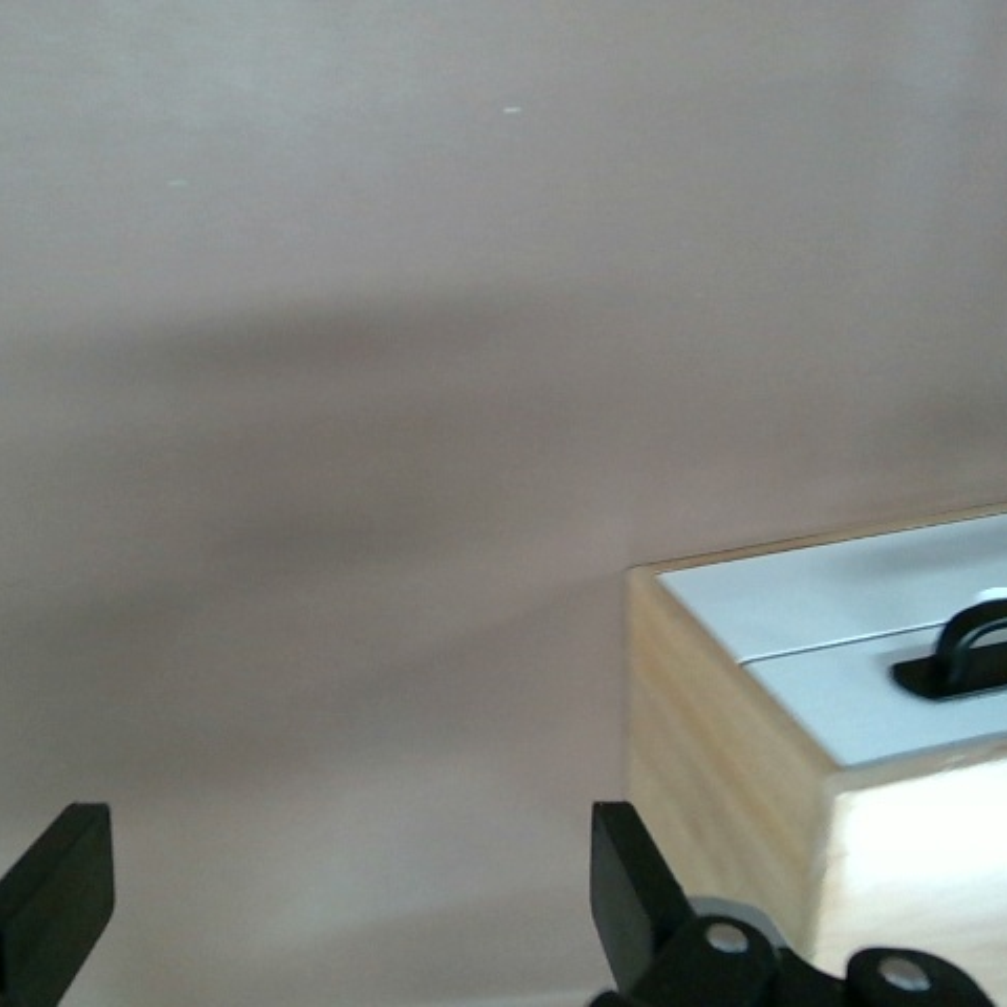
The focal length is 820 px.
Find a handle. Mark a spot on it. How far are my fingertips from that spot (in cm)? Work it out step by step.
Where the fingertips would meet: pixel (354, 820), depth ≈ 16.4 cm
Handle: pixel (959, 670), depth ≈ 36.4 cm
Forward = object depth - fingertip depth = 36.4 - 16.4 = 20.0 cm
Right of the fingertips ≈ 26.1 cm
Down from the fingertips ≈ 0.9 cm
Straight-line distance = sqrt(forward^2 + right^2 + down^2) = sqrt(20.0^2 + 26.1^2 + 0.9^2) = 32.9 cm
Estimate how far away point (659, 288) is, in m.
0.430
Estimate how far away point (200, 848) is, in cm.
51.8
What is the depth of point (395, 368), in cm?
42.3
